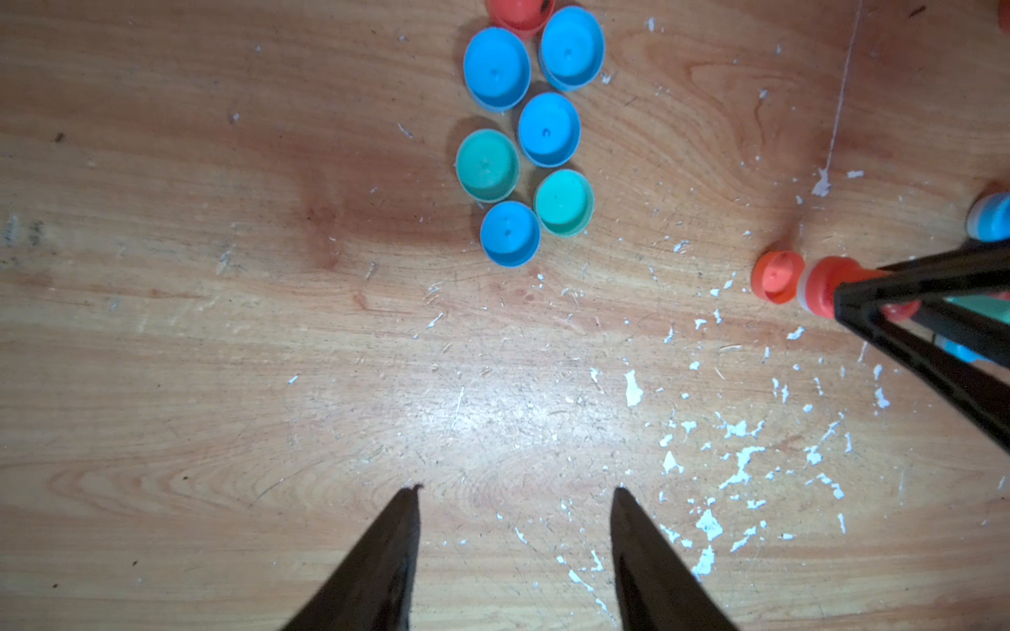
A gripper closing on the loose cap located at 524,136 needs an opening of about 2.7 cm.
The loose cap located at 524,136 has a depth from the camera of 15.0 cm.
